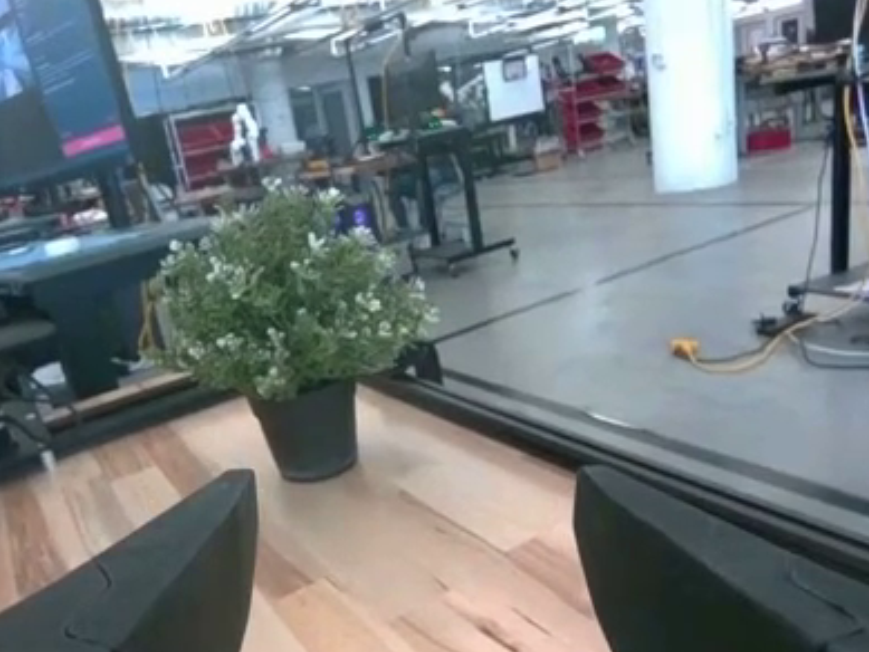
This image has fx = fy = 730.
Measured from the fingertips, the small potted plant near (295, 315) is 39.2 cm away.
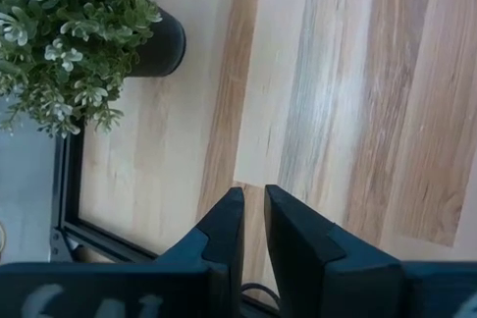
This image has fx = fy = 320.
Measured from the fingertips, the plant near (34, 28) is 14.7 cm away.
